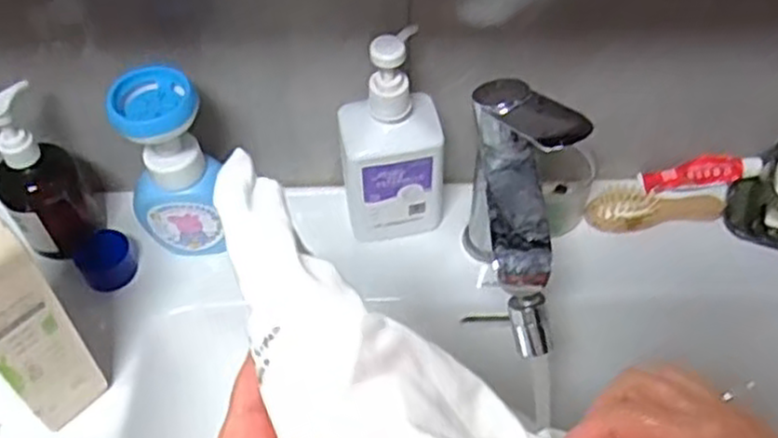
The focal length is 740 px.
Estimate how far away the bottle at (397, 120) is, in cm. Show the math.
Edge pixels: (379, 35), (404, 236)
Physical span across the view ≈ 16.4 cm
Span in pixels = √((404 - 379)² + (236 - 35)²) = 203 px
Depth = focal length · physical span / span in pixels = 740 · 16.4 / 203 = 59.8 cm
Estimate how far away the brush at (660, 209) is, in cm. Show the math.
Edge pixels: (584, 210), (724, 210)
Physical span across the view ≈ 12.7 cm
Span in pixels = 724 - 584 = 140 px
Depth = focal length · physical span / span in pixels = 740 · 12.7 / 140 = 67.1 cm
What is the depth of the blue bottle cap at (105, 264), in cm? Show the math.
Edge pixels: (87, 282), (130, 239)
Physical span across the view ≈ 5.3 cm
Span in pixels = √((130 - 87)² + (282 - 239)²) = 61 px
Depth = focal length · physical span / span in pixels = 740 · 5.3 / 61 = 64.3 cm
